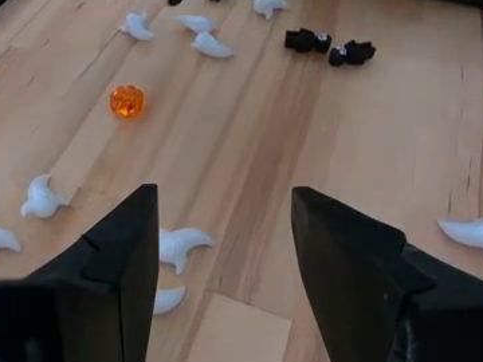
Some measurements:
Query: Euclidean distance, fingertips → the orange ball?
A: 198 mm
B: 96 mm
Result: A
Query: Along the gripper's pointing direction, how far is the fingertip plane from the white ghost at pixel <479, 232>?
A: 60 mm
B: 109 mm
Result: B
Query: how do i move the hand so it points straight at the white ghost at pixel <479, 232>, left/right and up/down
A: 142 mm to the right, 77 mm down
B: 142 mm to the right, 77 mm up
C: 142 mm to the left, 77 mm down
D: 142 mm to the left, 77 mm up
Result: A
